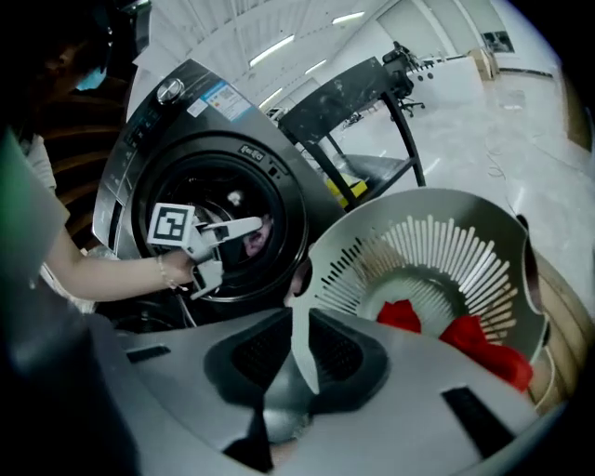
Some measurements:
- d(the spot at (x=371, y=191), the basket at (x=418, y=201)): 503 mm
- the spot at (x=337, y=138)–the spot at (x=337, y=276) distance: 3511 mm
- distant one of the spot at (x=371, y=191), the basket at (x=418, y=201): The spot at (x=371, y=191)
